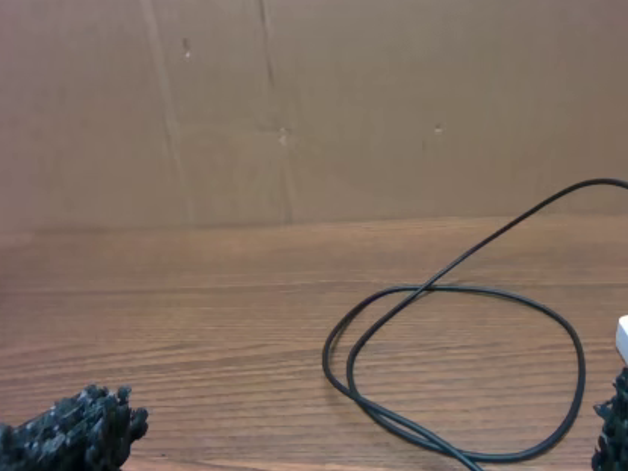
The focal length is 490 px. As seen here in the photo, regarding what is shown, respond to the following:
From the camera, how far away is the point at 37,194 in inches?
28.60

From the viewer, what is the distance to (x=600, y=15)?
0.49 meters

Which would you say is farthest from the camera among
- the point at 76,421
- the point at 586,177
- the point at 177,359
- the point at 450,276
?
the point at 586,177

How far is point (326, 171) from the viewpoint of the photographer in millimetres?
628

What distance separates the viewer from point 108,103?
649 mm

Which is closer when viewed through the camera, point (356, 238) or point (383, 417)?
point (383, 417)

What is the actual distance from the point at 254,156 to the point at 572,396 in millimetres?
458

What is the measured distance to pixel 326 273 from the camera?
526 millimetres

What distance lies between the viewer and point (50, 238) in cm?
72.3

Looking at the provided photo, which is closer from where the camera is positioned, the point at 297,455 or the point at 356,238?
the point at 297,455

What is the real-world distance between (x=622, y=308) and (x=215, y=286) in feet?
1.29

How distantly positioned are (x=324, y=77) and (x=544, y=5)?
0.833 ft

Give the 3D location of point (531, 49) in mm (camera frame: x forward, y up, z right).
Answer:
(520, 207, 242)

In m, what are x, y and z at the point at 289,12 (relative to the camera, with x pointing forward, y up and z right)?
(0.558, 0.250, -0.026)

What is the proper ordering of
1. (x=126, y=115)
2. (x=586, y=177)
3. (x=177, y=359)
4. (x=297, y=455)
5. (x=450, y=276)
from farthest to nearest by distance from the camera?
(x=126, y=115) > (x=586, y=177) > (x=450, y=276) > (x=177, y=359) > (x=297, y=455)

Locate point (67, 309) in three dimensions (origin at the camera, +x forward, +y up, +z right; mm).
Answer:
(531, -76, -250)

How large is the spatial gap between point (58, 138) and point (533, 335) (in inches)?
24.79

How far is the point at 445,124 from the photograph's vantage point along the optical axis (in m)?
0.57

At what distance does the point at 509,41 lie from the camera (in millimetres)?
522

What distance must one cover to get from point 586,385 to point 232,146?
0.48 metres

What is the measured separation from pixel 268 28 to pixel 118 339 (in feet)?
1.21

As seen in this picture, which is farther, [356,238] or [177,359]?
[356,238]

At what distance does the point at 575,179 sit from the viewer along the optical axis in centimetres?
56.7
